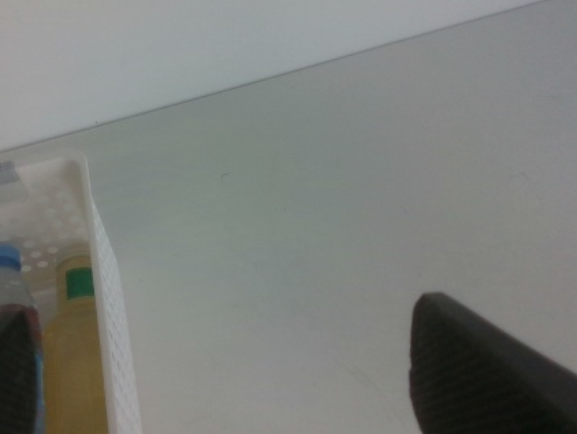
### Estimate how far the dustbin at pixel (107, 297) sits to the left or right of the gripper tips. [inches]
Left by 2.9 inches

### Estimate how far the yellow tea bottle at pixel (75, 338) sits to the left or right of the gripper tips. [inches]
Left by 4.2 inches

### Advance the TCP 7 inches along its approach direction: would it remain short of the yellow tea bottle at pixel (75, 338)? True or false?
True

### how far in front of the tool tip is the dustbin at pixel (107, 297), along the approach
[inches]
About 10.5 inches

